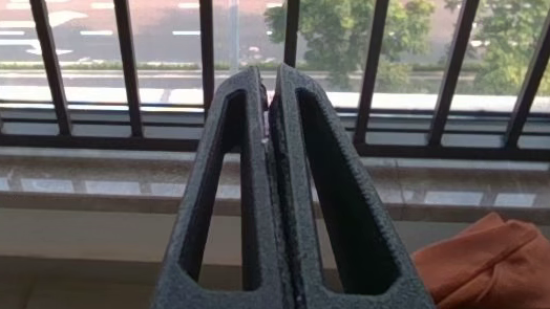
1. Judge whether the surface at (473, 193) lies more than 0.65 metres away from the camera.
Yes.
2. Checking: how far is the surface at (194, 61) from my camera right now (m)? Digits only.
1.105
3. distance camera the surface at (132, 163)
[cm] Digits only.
123.2
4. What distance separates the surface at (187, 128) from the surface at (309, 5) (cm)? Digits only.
32.5
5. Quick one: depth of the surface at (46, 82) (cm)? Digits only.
113.5
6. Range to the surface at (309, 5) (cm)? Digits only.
101.9
